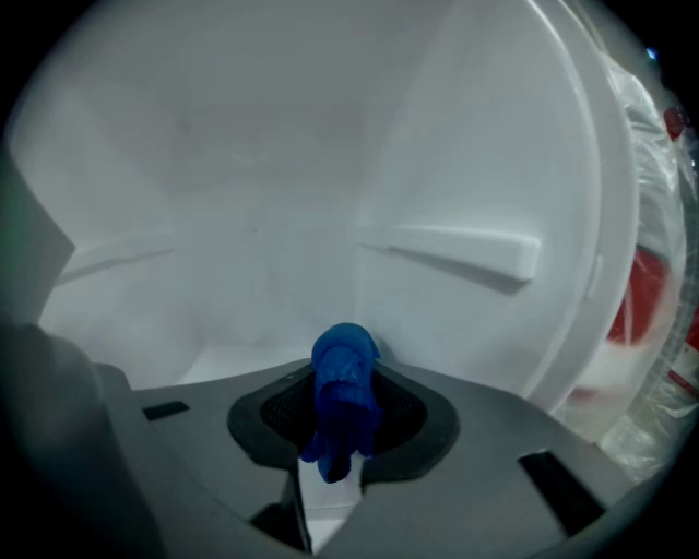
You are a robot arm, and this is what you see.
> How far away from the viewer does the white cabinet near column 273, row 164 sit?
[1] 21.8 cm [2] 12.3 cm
2
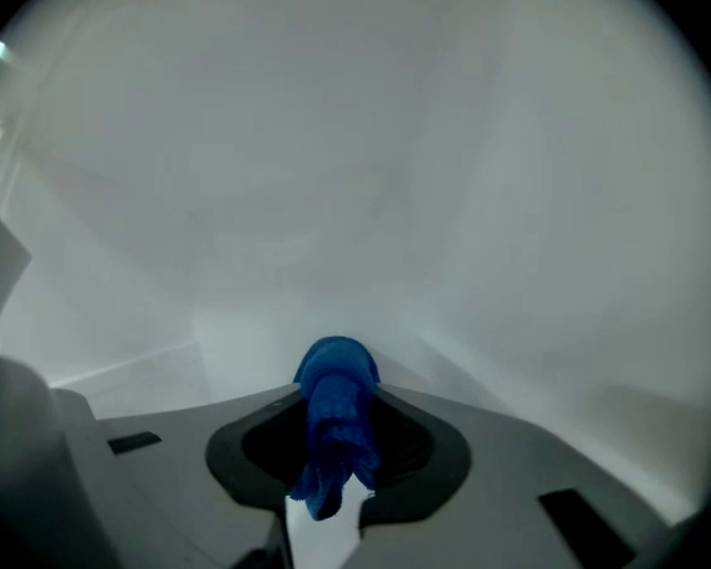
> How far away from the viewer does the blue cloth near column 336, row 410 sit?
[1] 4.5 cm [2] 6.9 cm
2
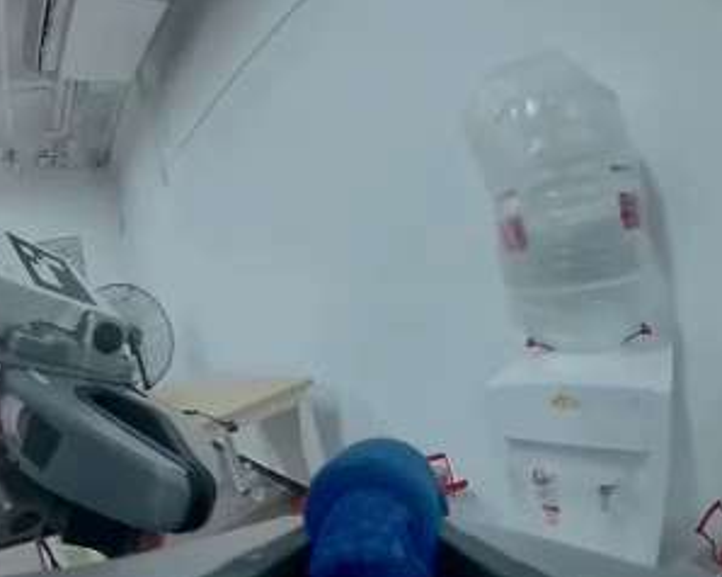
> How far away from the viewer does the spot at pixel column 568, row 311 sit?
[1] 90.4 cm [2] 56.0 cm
2
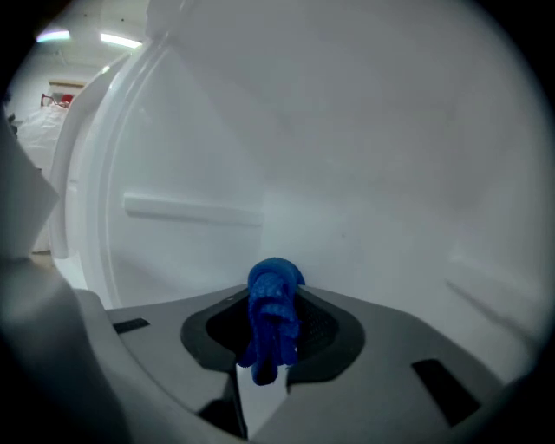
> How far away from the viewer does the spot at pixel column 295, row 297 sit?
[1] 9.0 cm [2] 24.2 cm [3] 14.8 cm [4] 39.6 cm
1
